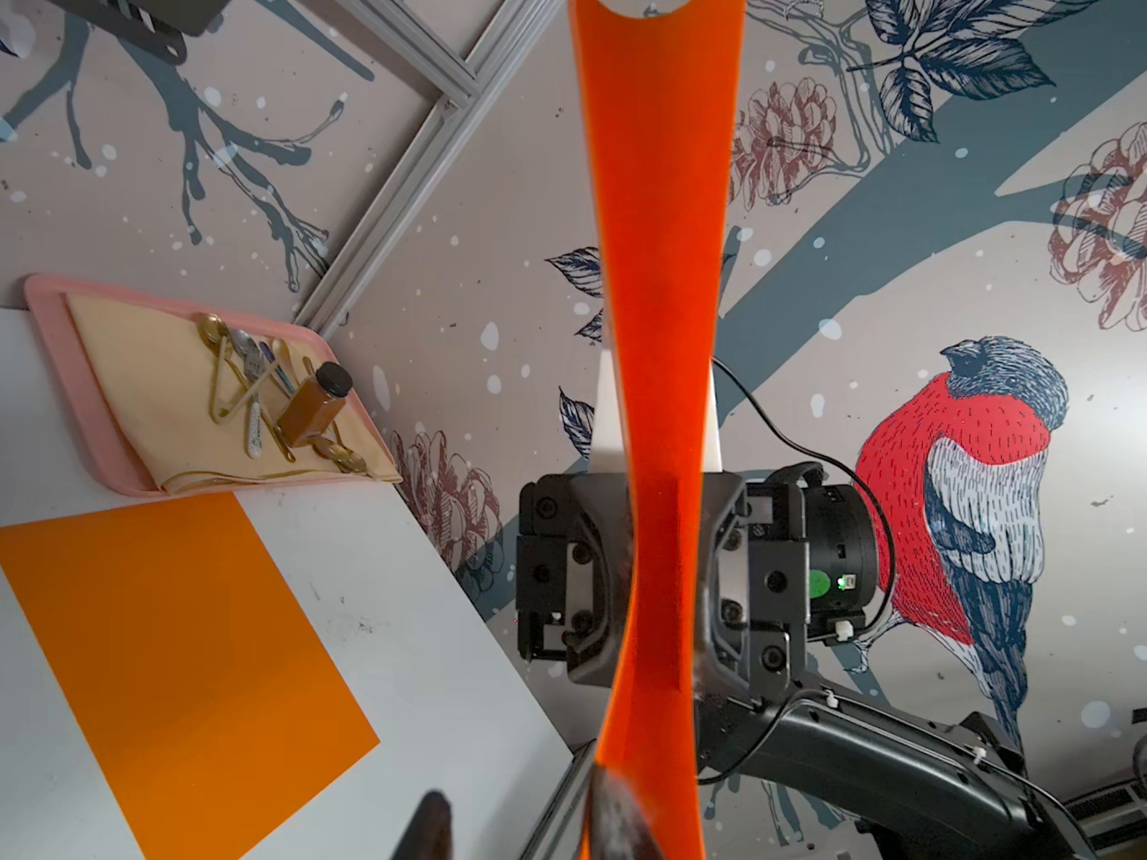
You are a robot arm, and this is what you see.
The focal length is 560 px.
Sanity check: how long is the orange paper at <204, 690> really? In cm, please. approximately 29.1 cm
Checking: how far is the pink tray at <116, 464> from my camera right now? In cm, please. approximately 52.1 cm
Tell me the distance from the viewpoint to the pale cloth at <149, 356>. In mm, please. approximately 617 mm
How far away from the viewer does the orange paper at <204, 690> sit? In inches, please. approximately 18.3 in
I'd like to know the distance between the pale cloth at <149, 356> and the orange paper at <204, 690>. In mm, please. approximately 360 mm
